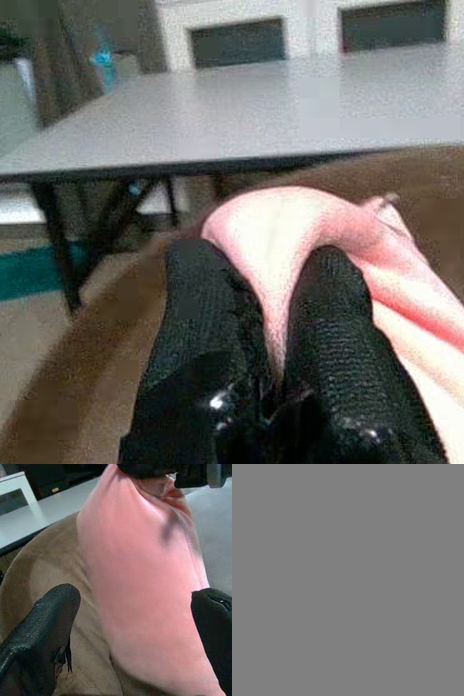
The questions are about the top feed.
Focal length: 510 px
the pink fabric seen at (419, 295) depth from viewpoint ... 5.0 inches.
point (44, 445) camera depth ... 14.0 inches.
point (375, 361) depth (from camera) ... 2.5 inches.
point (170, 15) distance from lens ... 45.1 inches.
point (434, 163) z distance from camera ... 19.0 inches.
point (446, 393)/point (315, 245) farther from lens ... Point (446, 393).
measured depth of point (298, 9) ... 43.2 inches.
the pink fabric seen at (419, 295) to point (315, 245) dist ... 2.1 inches.
